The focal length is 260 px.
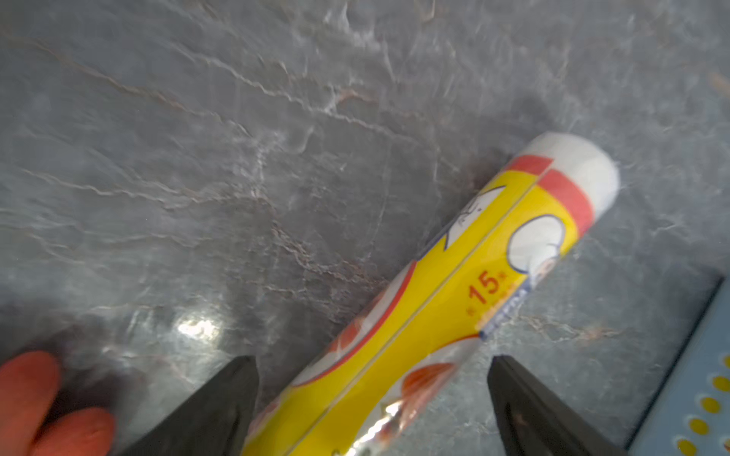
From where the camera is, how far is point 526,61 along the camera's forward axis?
126mm

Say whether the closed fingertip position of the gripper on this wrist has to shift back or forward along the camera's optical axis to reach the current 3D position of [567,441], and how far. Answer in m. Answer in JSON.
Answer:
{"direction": "back", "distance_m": 0.039}

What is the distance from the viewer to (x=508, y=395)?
7.8cm

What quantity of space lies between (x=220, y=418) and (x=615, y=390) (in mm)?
236

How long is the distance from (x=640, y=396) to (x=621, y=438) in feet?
0.10

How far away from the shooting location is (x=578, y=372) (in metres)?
0.16

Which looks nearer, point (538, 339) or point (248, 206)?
point (248, 206)

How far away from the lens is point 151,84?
93mm

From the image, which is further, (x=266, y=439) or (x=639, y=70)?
(x=639, y=70)

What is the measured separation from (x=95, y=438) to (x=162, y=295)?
0.05m

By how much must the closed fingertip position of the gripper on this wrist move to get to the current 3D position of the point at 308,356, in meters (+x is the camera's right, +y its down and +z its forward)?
(-0.027, 0.006, 0.021)

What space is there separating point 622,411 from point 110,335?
29.5 centimetres

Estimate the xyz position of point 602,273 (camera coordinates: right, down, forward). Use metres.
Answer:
(0.143, 0.028, 0.155)

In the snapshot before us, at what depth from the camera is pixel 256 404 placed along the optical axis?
0.370 ft

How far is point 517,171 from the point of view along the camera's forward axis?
99mm

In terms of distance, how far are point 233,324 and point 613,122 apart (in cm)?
21.9

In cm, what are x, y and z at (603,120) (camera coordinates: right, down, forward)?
(13.1, -5.4, 14.2)

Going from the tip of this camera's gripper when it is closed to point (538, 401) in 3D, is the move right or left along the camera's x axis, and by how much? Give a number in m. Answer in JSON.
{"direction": "right", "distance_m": 0.044}

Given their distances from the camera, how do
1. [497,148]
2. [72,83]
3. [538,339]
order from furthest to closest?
[538,339] → [497,148] → [72,83]

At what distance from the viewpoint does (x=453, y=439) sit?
14.4cm

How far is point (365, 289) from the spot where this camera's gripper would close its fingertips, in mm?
32

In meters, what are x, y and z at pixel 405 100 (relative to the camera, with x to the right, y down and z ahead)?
(0.017, -0.052, 0.113)

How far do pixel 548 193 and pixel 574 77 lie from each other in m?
0.09

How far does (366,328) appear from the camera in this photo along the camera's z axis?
95 mm

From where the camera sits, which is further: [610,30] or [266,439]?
[610,30]

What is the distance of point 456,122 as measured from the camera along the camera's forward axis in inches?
4.72

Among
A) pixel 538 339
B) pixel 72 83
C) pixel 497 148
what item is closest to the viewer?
pixel 72 83
